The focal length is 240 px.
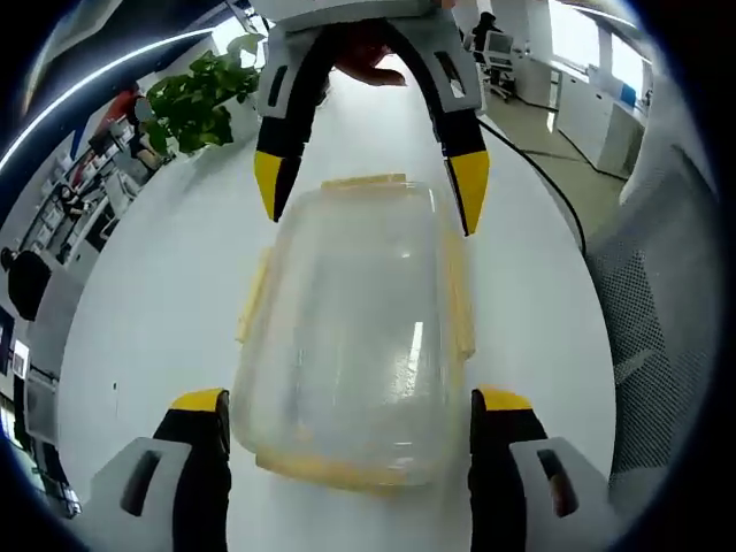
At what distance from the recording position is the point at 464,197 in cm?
11.7

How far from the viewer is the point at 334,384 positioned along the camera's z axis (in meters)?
0.157

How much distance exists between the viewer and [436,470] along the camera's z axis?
0.369 ft

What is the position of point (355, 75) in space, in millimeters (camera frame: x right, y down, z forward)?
(-4, -153, 135)

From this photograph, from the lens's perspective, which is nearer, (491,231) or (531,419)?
(531,419)

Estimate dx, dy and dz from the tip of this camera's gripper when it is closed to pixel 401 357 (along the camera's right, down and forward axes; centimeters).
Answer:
(3.0, 0.3, 3.5)

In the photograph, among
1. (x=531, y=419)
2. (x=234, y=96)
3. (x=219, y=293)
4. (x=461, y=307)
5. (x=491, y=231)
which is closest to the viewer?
(x=531, y=419)

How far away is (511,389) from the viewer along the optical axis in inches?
5.38

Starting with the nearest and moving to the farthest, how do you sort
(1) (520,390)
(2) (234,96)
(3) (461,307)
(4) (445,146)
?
(4) (445,146)
(1) (520,390)
(3) (461,307)
(2) (234,96)

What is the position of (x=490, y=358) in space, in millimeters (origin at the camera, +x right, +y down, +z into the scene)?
(94, 57, 153)

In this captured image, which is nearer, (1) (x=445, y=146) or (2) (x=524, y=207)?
(1) (x=445, y=146)

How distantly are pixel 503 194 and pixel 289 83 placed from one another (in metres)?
0.243

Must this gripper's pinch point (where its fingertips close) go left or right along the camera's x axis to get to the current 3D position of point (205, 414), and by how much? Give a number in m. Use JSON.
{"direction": "left", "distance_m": 0.058}

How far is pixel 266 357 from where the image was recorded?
0.188 metres

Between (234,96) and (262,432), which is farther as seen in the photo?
(234,96)

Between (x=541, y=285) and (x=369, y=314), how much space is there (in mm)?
152

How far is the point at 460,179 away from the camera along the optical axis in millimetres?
112

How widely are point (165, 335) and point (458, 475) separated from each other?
0.339 meters

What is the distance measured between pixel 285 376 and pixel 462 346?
134mm

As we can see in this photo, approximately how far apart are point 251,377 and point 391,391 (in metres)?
0.119

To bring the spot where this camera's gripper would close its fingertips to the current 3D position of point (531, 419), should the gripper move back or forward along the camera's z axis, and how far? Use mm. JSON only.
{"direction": "back", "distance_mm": 58}

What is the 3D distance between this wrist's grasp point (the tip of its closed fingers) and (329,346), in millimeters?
53

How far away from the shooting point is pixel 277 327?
0.202m

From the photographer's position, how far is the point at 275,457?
5.24 inches

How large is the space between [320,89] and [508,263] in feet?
0.659

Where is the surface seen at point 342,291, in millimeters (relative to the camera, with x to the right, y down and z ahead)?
(-16, 10, 200)

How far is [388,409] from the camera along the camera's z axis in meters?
0.141
